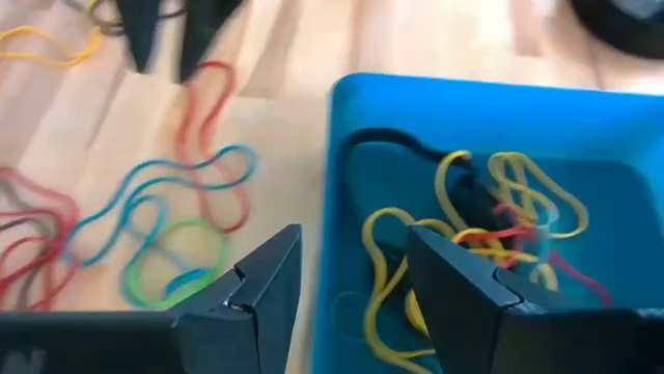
Question: In this image, how far are the gripper's fingertips from the teal-blue bin at column 588, row 133? Report lengths in cm. Just the number.
Answer: 22.1

